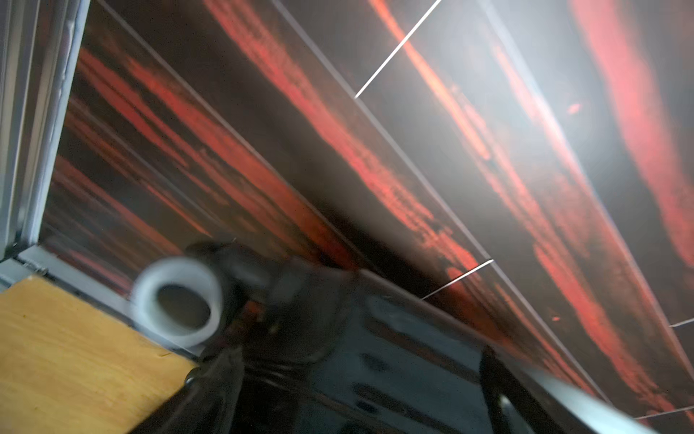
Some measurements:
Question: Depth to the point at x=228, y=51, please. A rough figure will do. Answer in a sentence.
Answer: The distance between the lens and the point at x=228, y=51 is 23 centimetres.

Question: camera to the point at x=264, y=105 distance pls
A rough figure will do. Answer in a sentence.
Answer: Looking through the camera, the point at x=264, y=105 is about 24 centimetres away.

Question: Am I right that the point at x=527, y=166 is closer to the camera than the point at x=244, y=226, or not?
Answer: yes

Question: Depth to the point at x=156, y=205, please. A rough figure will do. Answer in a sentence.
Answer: In this image, the depth of the point at x=156, y=205 is roughly 32 centimetres.

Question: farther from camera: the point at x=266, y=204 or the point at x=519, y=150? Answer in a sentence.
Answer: Between the point at x=266, y=204 and the point at x=519, y=150, the one lying at greater depth is the point at x=266, y=204.

